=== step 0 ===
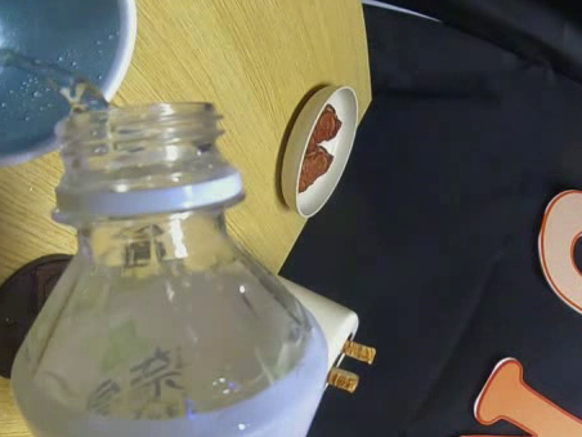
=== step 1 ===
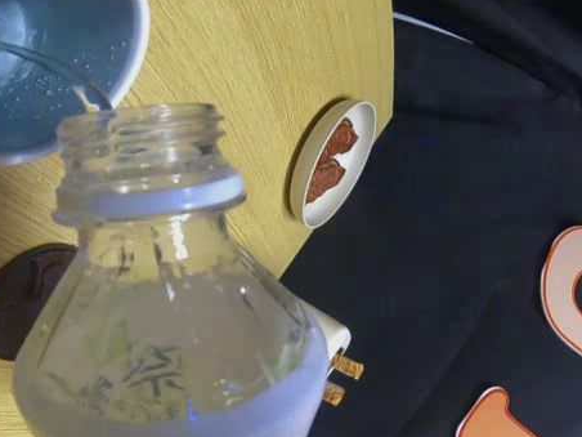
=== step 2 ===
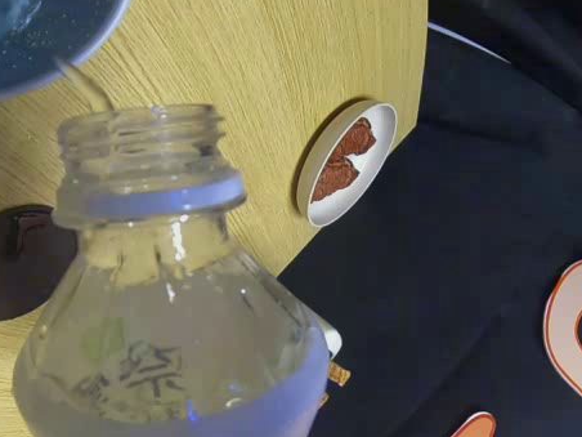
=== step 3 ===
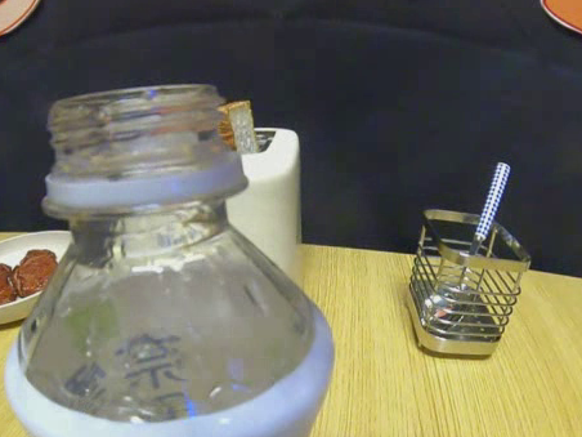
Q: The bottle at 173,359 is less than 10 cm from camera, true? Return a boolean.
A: true
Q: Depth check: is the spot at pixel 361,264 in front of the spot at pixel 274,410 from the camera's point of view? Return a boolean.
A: false
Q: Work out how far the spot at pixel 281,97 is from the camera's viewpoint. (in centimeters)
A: 47.0
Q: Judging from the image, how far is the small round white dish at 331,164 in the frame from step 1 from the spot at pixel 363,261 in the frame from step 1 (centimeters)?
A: 21.8
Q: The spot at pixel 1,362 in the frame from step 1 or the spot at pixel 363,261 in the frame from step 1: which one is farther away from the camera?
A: spot at pixel 363,261 in the frame from step 1
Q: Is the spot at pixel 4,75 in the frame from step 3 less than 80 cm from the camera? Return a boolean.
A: true
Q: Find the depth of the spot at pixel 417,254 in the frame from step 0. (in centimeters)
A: 66.0
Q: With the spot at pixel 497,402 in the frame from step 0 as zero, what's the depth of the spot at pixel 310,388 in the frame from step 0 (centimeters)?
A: -44.8
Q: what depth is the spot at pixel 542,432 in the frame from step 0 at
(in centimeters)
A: 48.2
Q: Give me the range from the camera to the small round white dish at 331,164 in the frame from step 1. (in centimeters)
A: 54.0
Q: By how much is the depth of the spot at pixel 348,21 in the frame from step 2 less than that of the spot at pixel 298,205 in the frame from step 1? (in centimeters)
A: 12.4
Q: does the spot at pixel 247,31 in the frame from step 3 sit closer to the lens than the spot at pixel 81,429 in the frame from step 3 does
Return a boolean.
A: false
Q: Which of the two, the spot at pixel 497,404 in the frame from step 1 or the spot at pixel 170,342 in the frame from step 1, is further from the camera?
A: spot at pixel 497,404 in the frame from step 1
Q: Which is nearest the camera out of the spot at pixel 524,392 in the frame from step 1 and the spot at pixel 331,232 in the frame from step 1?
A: spot at pixel 524,392 in the frame from step 1
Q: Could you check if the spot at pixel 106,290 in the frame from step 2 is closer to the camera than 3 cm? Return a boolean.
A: false
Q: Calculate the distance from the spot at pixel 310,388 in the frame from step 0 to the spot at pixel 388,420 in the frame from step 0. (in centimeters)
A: 56.1
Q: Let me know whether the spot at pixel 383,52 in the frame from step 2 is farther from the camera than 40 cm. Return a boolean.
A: true
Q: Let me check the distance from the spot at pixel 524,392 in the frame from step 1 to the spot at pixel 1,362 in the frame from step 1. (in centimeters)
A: 67.6
